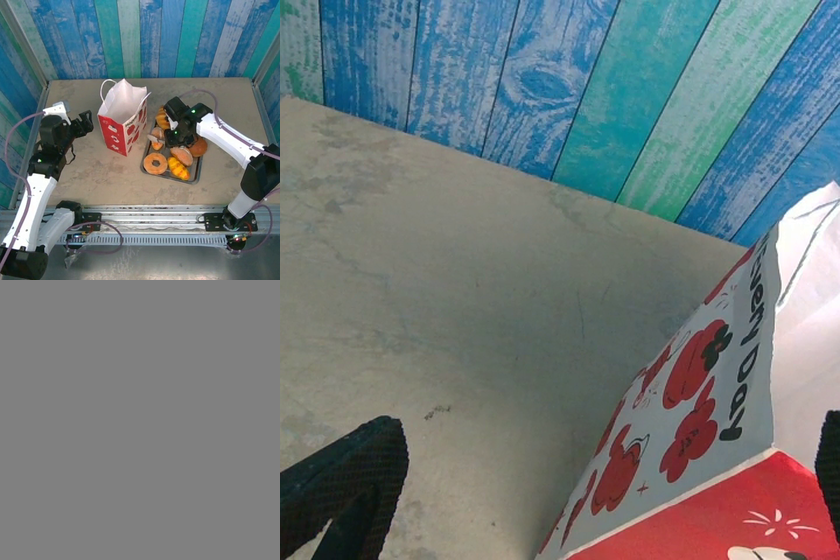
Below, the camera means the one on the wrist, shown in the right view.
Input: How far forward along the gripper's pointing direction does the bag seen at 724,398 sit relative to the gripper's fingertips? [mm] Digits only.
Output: 72
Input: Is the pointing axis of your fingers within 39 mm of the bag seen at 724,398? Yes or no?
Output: no
